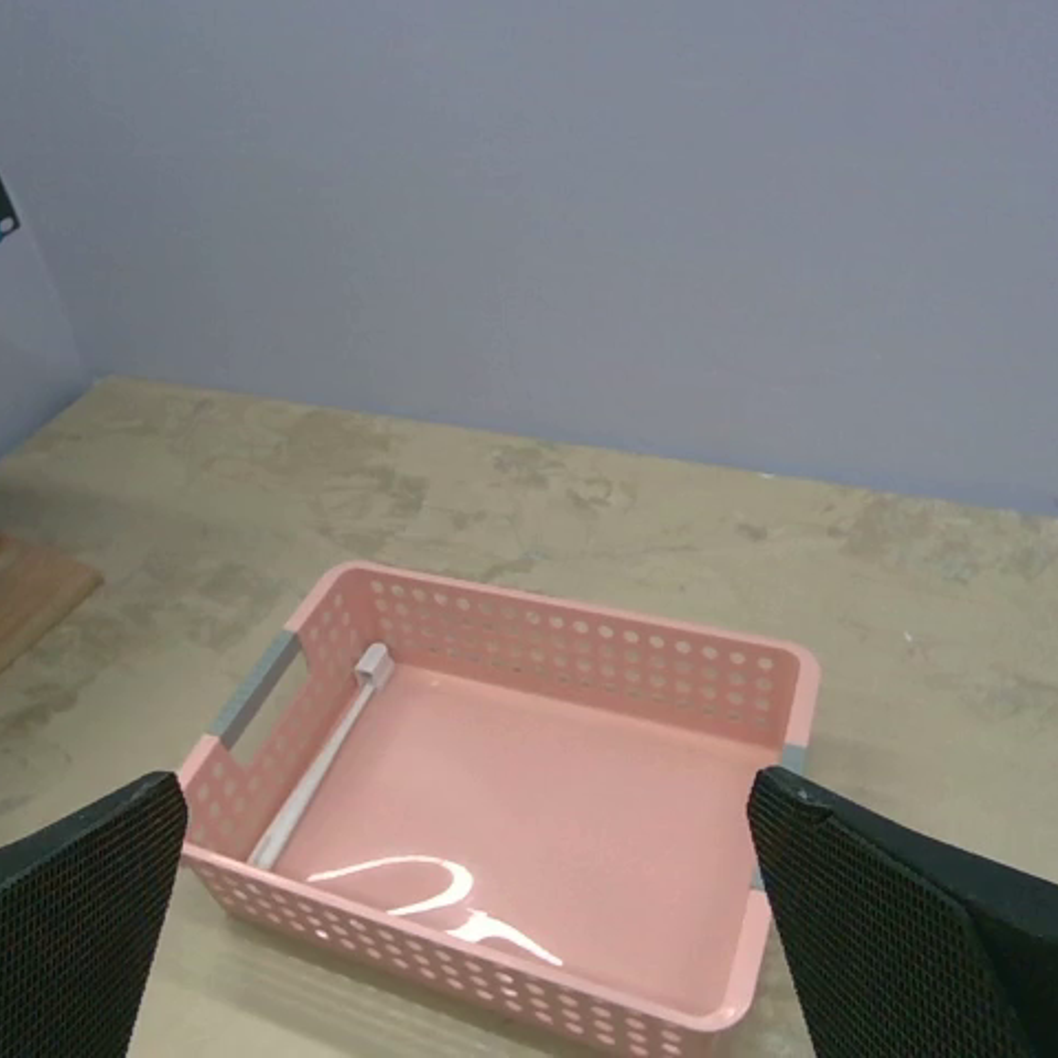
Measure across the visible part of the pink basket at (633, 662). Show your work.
Physical size ≈ 21.6 cm
Opposite edges: (446, 995), (524, 592)
Size in pixels = √((524 - 446)² + (995 - 592)²) = 410 px
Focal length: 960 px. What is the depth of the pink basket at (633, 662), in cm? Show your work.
Depth = focal length · physical size / size in pixels = 960 · 21.6 / 410 = 50.6 cm
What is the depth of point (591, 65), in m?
0.616
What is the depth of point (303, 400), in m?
0.928
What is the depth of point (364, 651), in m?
0.622
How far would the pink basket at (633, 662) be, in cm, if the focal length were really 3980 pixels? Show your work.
Depth = focal length · physical size / size in pixels = 3980 · 21.6 / 410 = 209.7 cm
